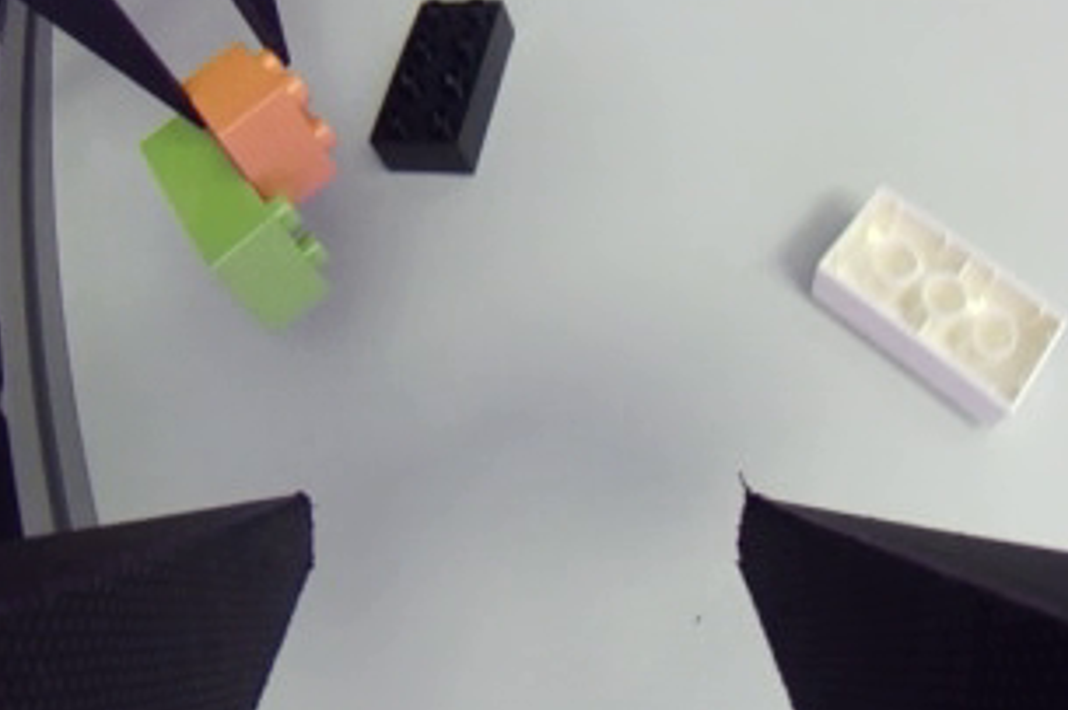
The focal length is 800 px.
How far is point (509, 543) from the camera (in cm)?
20.7
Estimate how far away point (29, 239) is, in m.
0.277
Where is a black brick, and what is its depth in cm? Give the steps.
Pixel: (439, 89)
Edges: (392, 70), (497, 100)
Apparent span = √((497 − 392)² + (100 − 70)²) = 109 px
Physical span ≈ 3.6 cm
Depth = focal length × physical span ÷ apparent span = 800 × 3.6 ÷ 109 = 26.4 cm
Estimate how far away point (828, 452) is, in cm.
19.7
